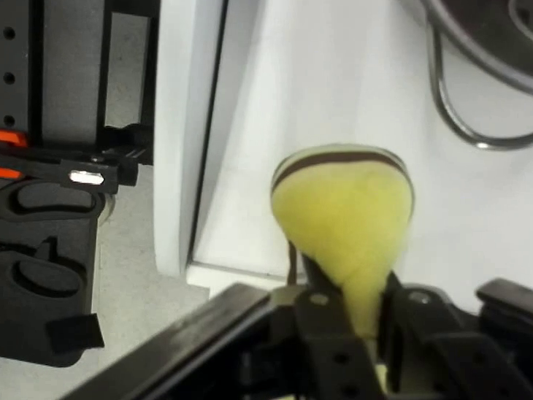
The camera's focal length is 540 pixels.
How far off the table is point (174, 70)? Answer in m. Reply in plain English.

Its height is 0.053 meters.

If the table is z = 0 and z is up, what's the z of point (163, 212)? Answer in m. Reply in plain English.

It's 0.035 meters up.

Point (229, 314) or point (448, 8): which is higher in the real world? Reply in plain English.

Point (229, 314) is higher.

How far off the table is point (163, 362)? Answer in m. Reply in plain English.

It's 0.115 meters up.

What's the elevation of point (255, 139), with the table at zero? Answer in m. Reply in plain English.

Its height is 0.000 meters.

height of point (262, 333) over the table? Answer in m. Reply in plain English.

It's 0.093 meters up.

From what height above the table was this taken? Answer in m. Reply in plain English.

It's 0.200 meters up.

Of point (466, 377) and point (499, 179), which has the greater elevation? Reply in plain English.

It's point (466, 377).

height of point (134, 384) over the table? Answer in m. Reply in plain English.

Its height is 0.122 meters.

